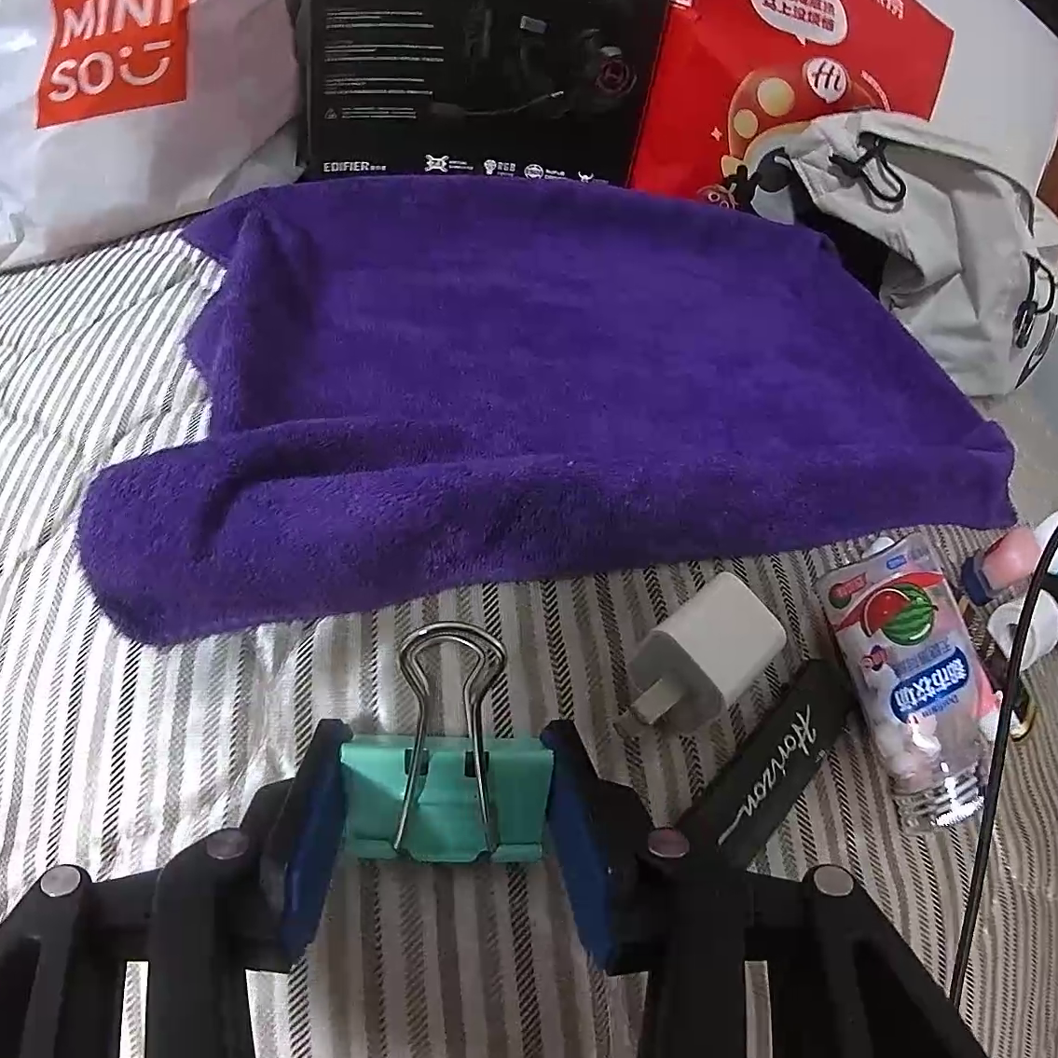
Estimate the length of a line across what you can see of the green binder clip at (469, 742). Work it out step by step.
Real size ≈ 3.8 cm
Edge pixels: (348, 742), (540, 742)
Apparent size = 540 - 348 = 192 px
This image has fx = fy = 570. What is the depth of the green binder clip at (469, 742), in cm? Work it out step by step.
Distance = focal length × real size / apparent size = 570 × 3.8 / 192 = 11.3 cm
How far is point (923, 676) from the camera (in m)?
0.11
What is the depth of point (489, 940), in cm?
10.6
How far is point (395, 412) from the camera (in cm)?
17.5
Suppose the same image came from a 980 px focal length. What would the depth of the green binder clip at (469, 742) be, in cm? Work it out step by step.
Distance = focal length × real size / apparent size = 980 × 3.8 / 192 = 19.4 cm
